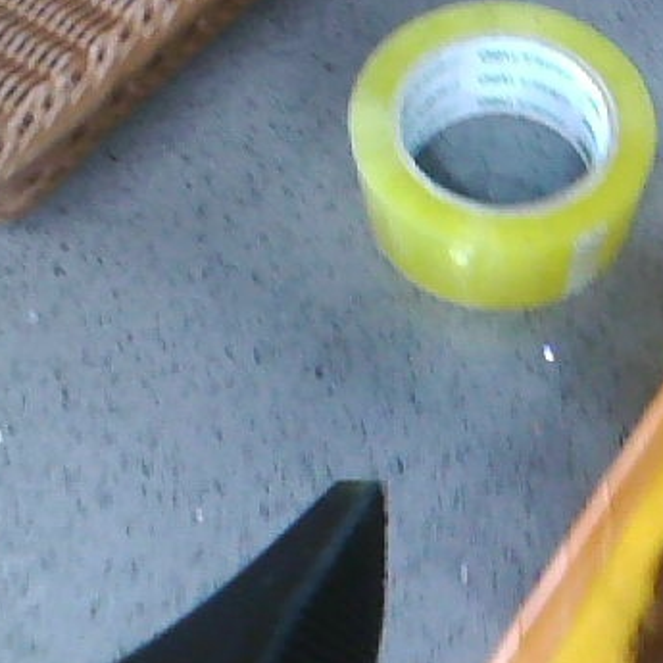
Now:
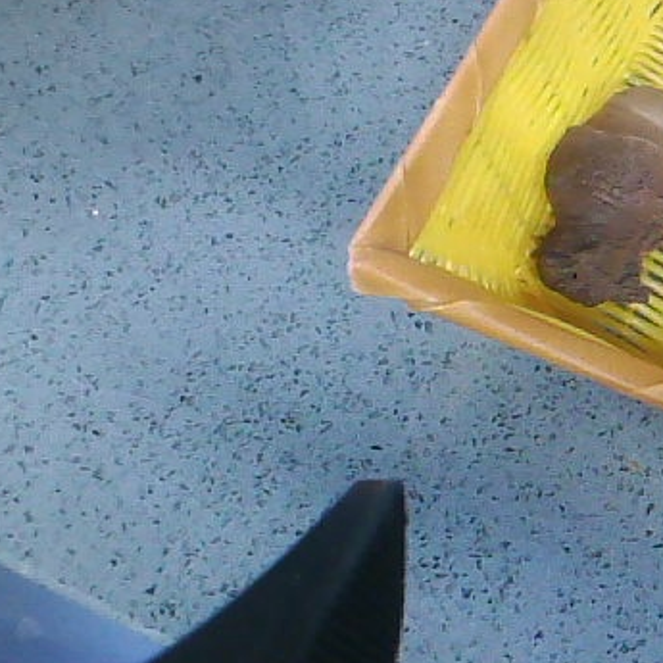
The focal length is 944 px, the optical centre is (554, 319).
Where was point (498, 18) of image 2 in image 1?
[635, 457]
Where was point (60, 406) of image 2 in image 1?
out of view
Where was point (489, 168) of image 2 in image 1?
[604, 599]
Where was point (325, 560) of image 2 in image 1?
on the gripper
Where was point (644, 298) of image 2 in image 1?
out of view
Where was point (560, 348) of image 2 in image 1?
out of view
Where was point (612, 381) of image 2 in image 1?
out of view
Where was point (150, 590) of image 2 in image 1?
out of view
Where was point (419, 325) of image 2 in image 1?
out of view
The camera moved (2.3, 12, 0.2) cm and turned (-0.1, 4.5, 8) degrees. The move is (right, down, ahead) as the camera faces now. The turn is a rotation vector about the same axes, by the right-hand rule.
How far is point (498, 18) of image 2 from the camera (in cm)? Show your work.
In image 1: (635, 457)
Lens distortion: small
With the camera's turn undone = (635, 457) rotated by (0.1, -4.5, -8) degrees = (579, 447)
Parallax in y = 447 - 18 = 429 px
Pixels from centre = 447 - 319 = 128 px
Depth = (focal length · move down - pixels from centre · move ahead) / parallax = (944 · 12 - 128 · 0.2) / 429 = (11328 - 25.6) / 429 = 11302.4 / 429 = 26.3 cm
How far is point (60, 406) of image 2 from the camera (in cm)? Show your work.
In image 1: out of view, so can't triangulate
Estimated depth ≈ 29.1 cm
